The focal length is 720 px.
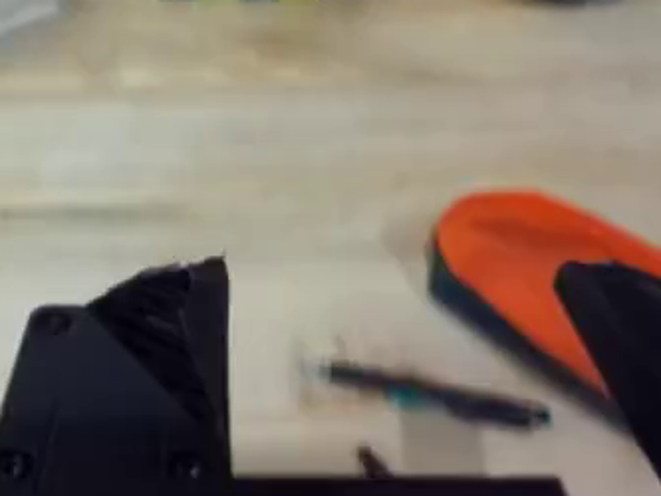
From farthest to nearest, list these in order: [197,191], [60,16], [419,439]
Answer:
[60,16]
[197,191]
[419,439]

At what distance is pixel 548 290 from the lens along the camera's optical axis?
1.340ft

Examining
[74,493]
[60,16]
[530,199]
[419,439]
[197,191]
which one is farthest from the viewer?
[60,16]

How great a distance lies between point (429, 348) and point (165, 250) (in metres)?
0.171

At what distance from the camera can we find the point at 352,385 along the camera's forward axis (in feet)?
1.406

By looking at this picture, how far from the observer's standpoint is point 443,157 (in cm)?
49.7

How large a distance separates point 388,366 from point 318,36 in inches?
9.46

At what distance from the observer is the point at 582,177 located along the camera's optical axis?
506mm

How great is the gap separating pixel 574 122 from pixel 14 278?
15.21 inches

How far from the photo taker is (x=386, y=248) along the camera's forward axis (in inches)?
18.34

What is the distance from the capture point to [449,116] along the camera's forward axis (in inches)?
20.08

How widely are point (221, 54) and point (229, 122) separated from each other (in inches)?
2.20

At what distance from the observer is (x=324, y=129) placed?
492mm

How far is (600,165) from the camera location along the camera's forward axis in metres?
0.511

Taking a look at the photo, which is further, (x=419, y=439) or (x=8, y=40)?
(x=8, y=40)

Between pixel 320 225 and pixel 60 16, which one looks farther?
pixel 60 16

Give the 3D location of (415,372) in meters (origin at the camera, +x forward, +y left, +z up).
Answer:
(0.441, -0.049, -0.073)

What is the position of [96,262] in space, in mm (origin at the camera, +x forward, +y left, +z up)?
(433, 145, -9)

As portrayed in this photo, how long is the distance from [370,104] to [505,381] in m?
0.201

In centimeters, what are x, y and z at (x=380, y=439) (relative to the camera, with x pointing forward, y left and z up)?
(42.3, -2.7, -10.9)

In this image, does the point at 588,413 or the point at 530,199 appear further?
the point at 588,413

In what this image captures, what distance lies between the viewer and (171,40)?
0.503 meters

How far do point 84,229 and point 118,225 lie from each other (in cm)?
2.1
